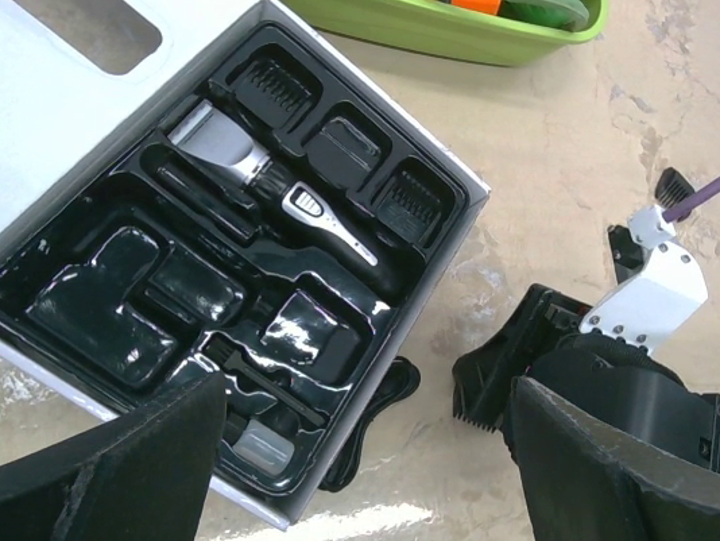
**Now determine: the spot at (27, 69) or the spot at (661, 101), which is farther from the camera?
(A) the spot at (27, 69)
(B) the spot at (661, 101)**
B

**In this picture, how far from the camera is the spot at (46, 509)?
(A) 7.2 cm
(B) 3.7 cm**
A

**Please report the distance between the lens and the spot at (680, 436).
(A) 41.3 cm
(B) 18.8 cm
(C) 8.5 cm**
B

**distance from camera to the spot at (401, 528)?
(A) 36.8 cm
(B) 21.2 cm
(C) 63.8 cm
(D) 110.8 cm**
A

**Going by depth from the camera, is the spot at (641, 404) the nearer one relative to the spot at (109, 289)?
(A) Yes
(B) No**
A

